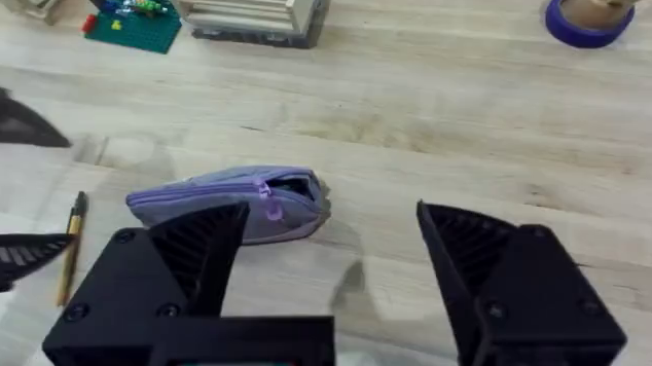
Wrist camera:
1. If I'm looking through this camera, how far away is the surface at (353, 294) (meters)? Tell me briefly.
It's 0.428 m away.
2. How far apart are the surface at (66, 217) and the surface at (165, 212) in real space, point to point (meters)? Tell me briefly.
Somewhere around 0.212 m.
3. At what distance from the camera does the surface at (165, 212) appear (meters)? Tell me briefly.
Approximately 0.409 m.
